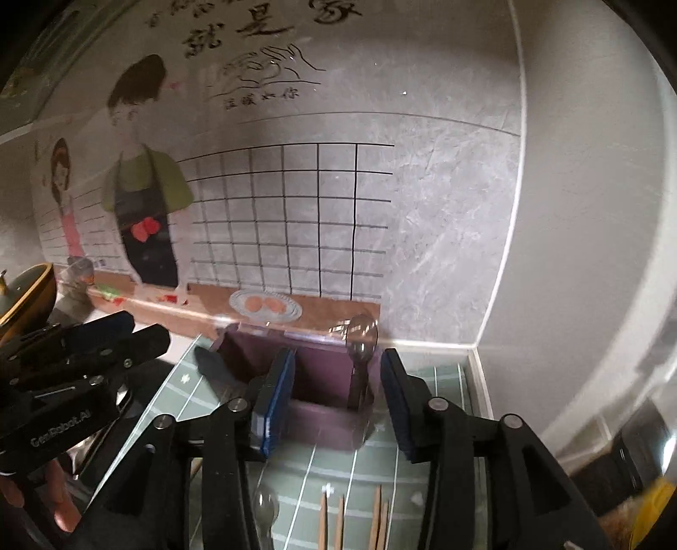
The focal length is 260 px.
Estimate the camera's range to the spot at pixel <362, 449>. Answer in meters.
0.27 meters

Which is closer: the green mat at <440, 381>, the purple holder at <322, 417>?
The purple holder

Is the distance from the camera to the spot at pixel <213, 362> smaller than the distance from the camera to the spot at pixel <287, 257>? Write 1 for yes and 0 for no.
1

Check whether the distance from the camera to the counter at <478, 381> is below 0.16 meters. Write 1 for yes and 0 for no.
0

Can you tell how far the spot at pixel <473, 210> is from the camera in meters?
0.25 meters

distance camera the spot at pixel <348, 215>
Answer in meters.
0.28 meters

